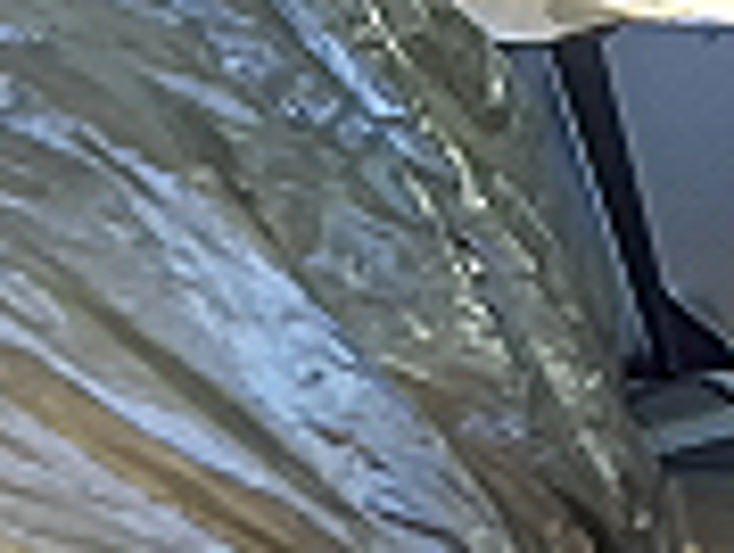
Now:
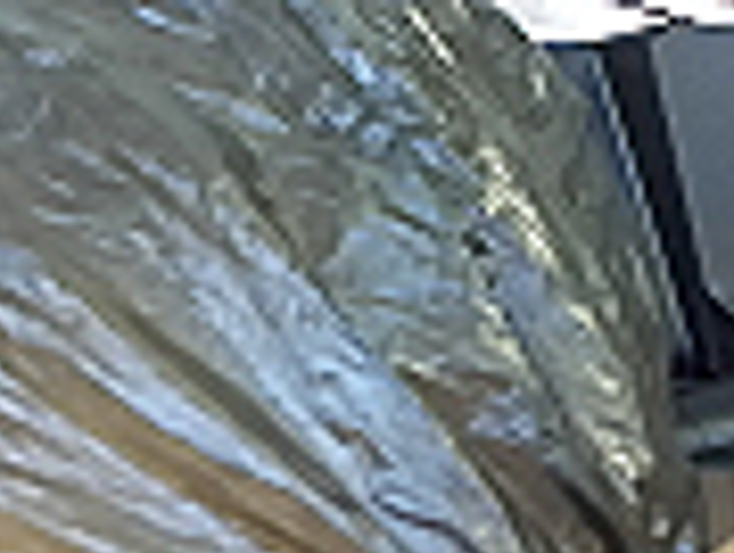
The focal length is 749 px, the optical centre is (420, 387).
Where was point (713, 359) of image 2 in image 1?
[672, 359]
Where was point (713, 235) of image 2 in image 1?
[669, 236]
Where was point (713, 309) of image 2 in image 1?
[671, 310]
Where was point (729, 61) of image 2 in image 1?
[683, 61]
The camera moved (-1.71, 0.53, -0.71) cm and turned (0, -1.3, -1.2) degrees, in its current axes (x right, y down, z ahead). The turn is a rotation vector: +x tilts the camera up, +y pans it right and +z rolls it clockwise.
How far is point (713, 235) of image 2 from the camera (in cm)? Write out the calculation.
Same point in image 1: (669, 236)
Lens distortion: small
Corrected for the turn = (669, 236) rotated by (0, 1.3, 1.2) degrees = (691, 240)
Shift in x = 691 - 713 = -22 px
Pixels from centre = 691 - 420 = 271 px
Depth = (focal length * move right - pixels from centre * move ahead) / shift = (749 * (-1.71) - 271 * (-0.71)) / (-22) = (-1280.79 - (-192.41)) / (-22) = -1088.38 / (-22) = 49.5 cm
